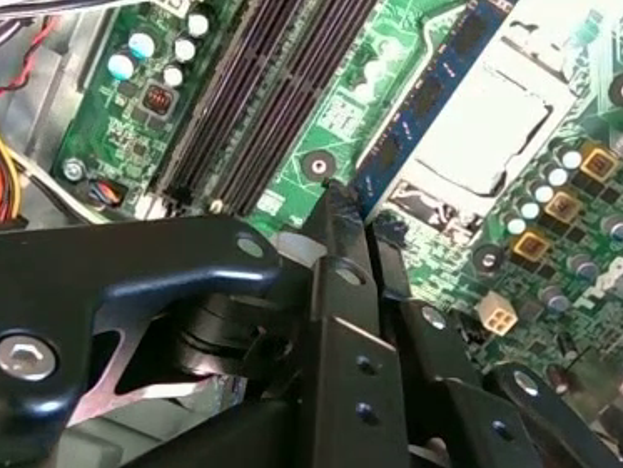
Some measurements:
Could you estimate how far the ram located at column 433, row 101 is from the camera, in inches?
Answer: Roughly 7.0 inches from the viewpoint.
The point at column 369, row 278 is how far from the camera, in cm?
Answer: About 12.9 centimetres from the camera.
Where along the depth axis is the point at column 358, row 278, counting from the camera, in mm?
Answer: The camera is 127 millimetres from the point at column 358, row 278.
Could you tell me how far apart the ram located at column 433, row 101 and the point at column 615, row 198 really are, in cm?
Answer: Around 10.3 centimetres, point to point.
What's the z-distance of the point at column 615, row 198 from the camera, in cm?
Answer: Looks like 24.1 centimetres.
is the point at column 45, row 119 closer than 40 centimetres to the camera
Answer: yes
